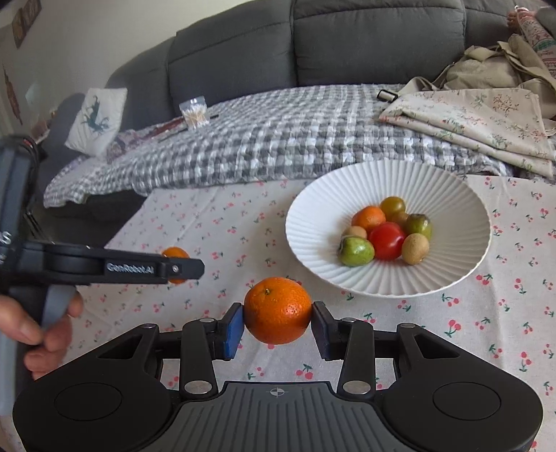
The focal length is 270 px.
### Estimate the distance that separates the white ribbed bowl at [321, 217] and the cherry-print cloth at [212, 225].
173 millimetres.

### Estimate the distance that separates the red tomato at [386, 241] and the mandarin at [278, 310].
158 millimetres.

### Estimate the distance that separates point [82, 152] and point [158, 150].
993 millimetres.

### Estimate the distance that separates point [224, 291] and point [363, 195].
199 millimetres.

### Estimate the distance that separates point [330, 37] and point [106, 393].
945 millimetres.

